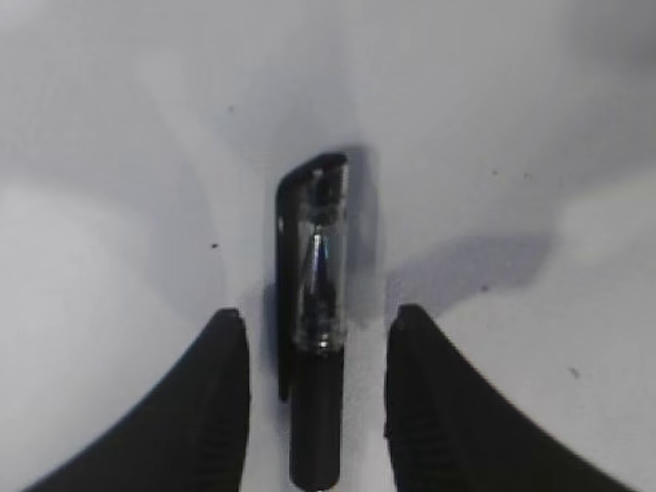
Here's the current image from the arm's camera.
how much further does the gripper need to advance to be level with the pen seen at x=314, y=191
6 mm
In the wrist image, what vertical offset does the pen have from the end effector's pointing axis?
Up: 25 mm
